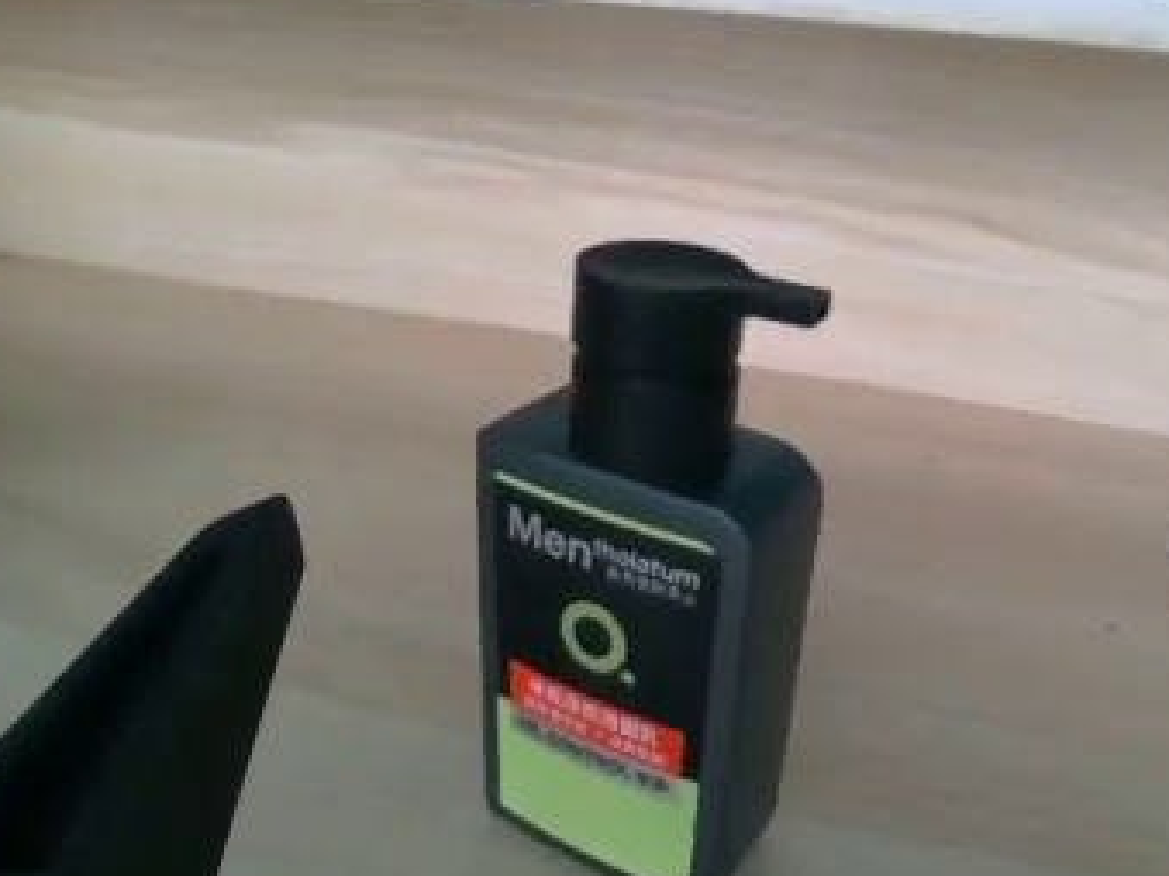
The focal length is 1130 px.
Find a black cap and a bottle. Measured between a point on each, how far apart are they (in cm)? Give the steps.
Black cap: pixel (674, 294), depth ≈ 20.5 cm
Bottle: pixel (650, 508), depth ≈ 22.0 cm
Difference in the image plane ≈ 3.8 cm
Depth difference = 22.0 − 20.5 = 1.5 cm
Total distance = √(difference in the image plane² + depth difference²) = √(3.8² + 1.5²) = 4.1 cm
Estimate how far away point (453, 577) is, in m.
0.372
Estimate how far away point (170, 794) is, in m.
0.089
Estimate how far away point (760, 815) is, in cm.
27.3
